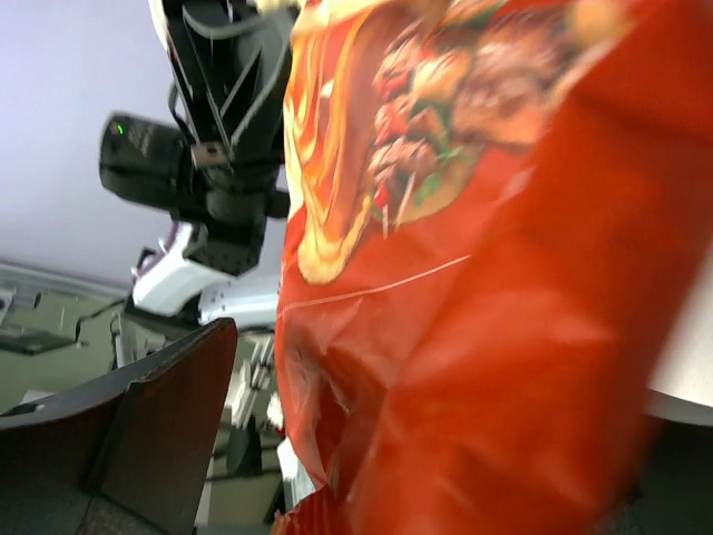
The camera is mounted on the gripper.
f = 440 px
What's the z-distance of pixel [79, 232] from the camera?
70.8 cm.
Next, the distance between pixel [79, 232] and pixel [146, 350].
31.0 cm.
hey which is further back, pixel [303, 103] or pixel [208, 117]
Pixel [208, 117].
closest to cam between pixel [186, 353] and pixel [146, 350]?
Pixel [186, 353].
